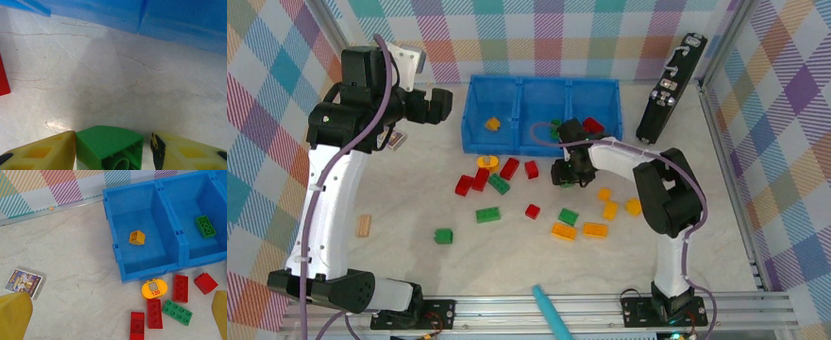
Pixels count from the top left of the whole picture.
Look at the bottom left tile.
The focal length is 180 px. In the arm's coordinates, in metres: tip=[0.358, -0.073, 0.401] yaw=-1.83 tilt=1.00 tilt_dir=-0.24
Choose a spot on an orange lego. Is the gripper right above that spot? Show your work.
Orange lego: pixel (136, 238)
Where the gripper would land: (126, 332)
Error right in the image ≈ 0.035 m
Error up in the image ≈ 0.231 m
Image right, in the arm's axes = (cos(yaw), sin(yaw)) = (cos(-1.83), sin(-1.83)) = (-0.256, -0.967)
Image up, in the arm's axes = (-sin(yaw), cos(yaw)) = (0.967, -0.256)
Move = error right × image right + error up × image up = 0.035 × (-0.256, -0.967) + 0.231 × (0.967, -0.256) = (0.214, -0.093) m
Goal = tip + move = (0.358, -0.073) + (0.214, -0.093) = (0.572, -0.166) m
Distance to move = √(0.214² + (-0.093)²) = 0.233 m
Lined up (within 0.02 m)? 0.233 ≥ 0.02, so no
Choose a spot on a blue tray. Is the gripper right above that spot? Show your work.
Blue tray: pixel (155, 271)
Where the gripper would land: (126, 332)
Error right in the image ≈ 0.072 m
Error up in the image ≈ 0.128 m
Image right, in the arm's axes = (cos(yaw), sin(yaw)) = (cos(-1.83), sin(-1.83)) = (-0.256, -0.967)
Image up, in the arm's axes = (-sin(yaw), cos(yaw)) = (0.967, -0.256)
Move = error right × image right + error up × image up = 0.072 × (-0.256, -0.967) + 0.128 × (0.967, -0.256) = (0.105, -0.102) m
Goal = tip + move = (0.358, -0.073) + (0.105, -0.102) = (0.463, -0.175) m
Distance to move = √(0.105² + (-0.102)²) = 0.146 m
Lined up (within 0.02 m)? 0.146 ≥ 0.02, so no
